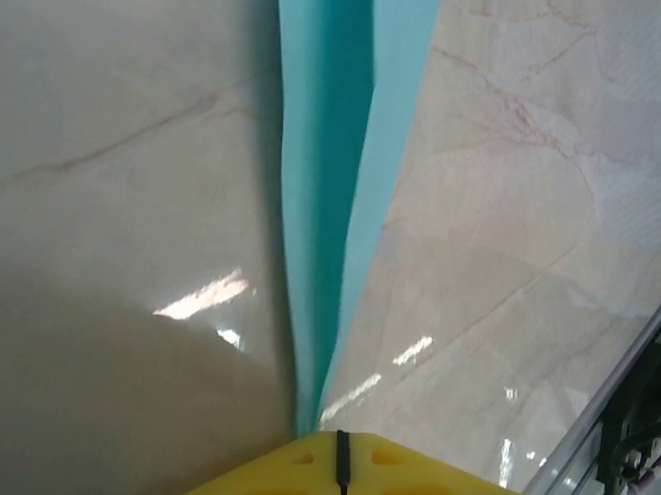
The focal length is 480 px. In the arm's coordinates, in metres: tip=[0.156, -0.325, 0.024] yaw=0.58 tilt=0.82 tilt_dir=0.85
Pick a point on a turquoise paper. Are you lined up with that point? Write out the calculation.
Turquoise paper: at (356, 37)
Where the gripper would land if lowered straight down: (325, 448)
Error right in the image ~ 0.003 m
Error up in the image ~ 0.074 m
Image right, in the arm's axes = (cos(yaw), sin(yaw)) = (cos(0.58), sin(0.58)) = (0.836, 0.548)
Image up, in the arm's axes = (-sin(yaw), cos(yaw)) = (-0.548, 0.836)
Move = error right * image right + error up * image up = 0.003 * (0.836, 0.548) + 0.074 * (-0.548, 0.836) = (-0.038, 0.064) m
Goal = tip + move = (0.156, -0.325) + (-0.038, 0.064) = (0.118, -0.261) m
Length of the move = sqrt((-0.038)**2 + 0.064**2) = 0.074 m
Lined up (within 0.02 m)? 0.074 >= 0.02, so no
